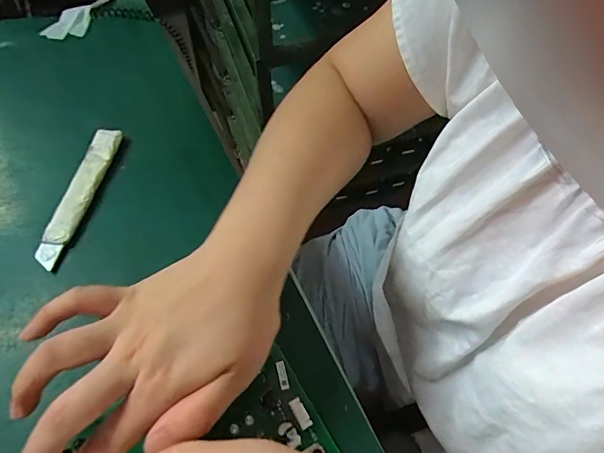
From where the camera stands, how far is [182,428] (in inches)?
8.42

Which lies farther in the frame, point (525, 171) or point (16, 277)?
point (16, 277)

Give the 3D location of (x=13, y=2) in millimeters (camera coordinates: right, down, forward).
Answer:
(-1077, -837, 1585)

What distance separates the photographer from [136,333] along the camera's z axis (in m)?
0.23

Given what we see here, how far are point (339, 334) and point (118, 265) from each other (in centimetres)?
27.5

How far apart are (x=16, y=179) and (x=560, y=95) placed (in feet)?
1.28

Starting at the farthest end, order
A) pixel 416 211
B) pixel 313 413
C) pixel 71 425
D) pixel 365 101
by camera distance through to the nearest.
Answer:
1. pixel 365 101
2. pixel 416 211
3. pixel 313 413
4. pixel 71 425

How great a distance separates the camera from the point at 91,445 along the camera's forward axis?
0.22 meters

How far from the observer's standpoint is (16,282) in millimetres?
310

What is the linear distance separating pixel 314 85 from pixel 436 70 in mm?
115

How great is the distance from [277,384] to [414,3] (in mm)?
259

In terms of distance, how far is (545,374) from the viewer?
228 mm

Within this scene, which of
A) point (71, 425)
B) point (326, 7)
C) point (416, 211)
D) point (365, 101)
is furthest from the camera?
point (326, 7)

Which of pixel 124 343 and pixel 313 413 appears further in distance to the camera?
pixel 313 413

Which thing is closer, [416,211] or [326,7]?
[416,211]

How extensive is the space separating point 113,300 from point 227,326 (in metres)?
0.07

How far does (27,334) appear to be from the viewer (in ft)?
0.78

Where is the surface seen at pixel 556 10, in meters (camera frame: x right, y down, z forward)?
(0.102, -0.087, 0.172)

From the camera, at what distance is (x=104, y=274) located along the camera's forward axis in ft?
1.10

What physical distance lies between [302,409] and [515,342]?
0.436 ft

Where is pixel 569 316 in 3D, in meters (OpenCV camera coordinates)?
(0.139, 0.046, 0.223)

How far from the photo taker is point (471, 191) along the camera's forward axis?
0.889ft

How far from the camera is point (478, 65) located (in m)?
0.26
